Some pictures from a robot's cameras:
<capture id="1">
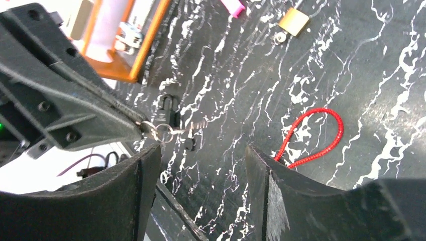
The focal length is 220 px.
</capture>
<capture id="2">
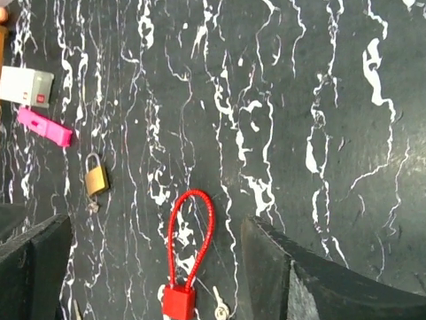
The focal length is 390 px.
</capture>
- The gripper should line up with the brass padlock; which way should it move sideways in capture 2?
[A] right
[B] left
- B
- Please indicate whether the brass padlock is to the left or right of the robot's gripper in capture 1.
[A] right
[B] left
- A
